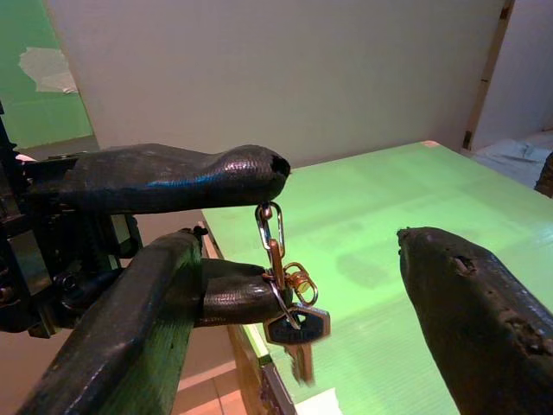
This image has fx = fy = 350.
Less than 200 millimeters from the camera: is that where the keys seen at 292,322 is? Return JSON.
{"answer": true}
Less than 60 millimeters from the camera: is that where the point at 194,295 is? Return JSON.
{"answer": false}
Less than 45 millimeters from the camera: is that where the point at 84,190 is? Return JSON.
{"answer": false}
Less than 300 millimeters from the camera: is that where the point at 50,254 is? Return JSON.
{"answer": true}
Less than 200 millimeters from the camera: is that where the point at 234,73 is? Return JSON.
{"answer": false}
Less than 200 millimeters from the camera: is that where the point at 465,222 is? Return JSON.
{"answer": false}
